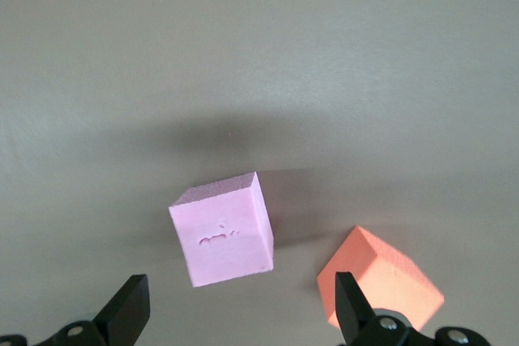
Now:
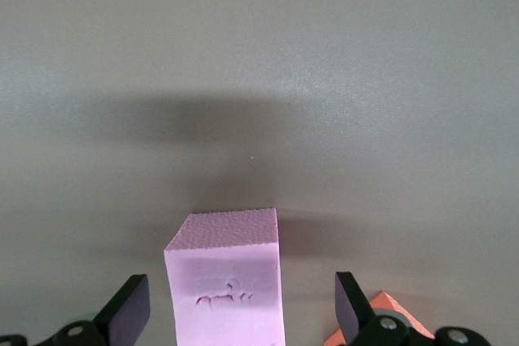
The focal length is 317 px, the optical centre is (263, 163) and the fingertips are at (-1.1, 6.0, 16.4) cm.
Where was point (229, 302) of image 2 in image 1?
[223, 239]
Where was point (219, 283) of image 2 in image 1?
[213, 226]
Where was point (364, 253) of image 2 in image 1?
[335, 195]
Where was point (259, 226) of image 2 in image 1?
[240, 182]
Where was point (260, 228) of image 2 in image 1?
[240, 183]
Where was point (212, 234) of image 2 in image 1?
[205, 193]
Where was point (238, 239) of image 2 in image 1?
[223, 191]
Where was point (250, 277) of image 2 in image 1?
[235, 216]
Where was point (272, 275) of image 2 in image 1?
[251, 212]
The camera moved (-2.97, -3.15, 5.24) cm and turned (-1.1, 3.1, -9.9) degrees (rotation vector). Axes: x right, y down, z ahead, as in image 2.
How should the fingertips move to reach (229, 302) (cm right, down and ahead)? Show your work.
Match in image 1: (223, 239)
Lens distortion: small
With the camera's turn undone = (223, 239) rotated by (1.1, -3.1, 9.9) degrees = (194, 224)
Shift in y = 224 - 302 = -78 px
Pixels from centre = 224 - 163 = 61 px
Depth = (focal length * move down - pixels from centre * move ahead) / shift = (317 * (-3.15) - 61 * 5.24) / (-78) = (-998.55 - 319.64) / (-78) = -1318.19 / (-78) = 16.9 cm
Right of the camera = (x - centre x) * depth / focal length = (229 - 263) * 16.9 / 317 = -1.8 cm
Down from the camera = (y - centre y) * depth / focal length = (302 - 163) * 16.9 / 317 = 7.4 cm
Offset = (right, down, depth) - fingertips = (-1.8, 7.4, 16.9) - (-1.1, 6.0, 16.4) = (-0.7, 1.4, 0.5) cm
Would the fingertips close on that exact spot? maybe
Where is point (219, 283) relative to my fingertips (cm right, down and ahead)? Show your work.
Match in image 1: (213, 226)
Lens distortion: small
With the camera's turn undone = (213, 226) rotated by (1.1, -3.1, 9.9) degrees = (186, 209)
Shift in y = 209 - 283 = -74 px
Pixels from centre = 209 - 163 = 46 px
Depth = (focal length * move down - pixels from centre * move ahead) / shift = (317 * (-3.15) - 46 * 5.24) / (-74) = (-998.55 - 241.04) / (-74) = -1239.59 / (-74) = 16.8 cm
Right of the camera = (x - centre x) * depth / focal length = (219 - 263) * 16.8 / 317 = -2.3 cm
Down from the camera = (y - centre y) * depth / focal length = (283 - 163) * 16.8 / 317 = 6.4 cm
Offset = (right, down, depth) - fingertips = (-2.3, 6.4, 16.8) - (-1.1, 6.0, 16.4) = (-1.2, 0.4, 0.4) cm
Would the fingertips close on that exact spot? yes
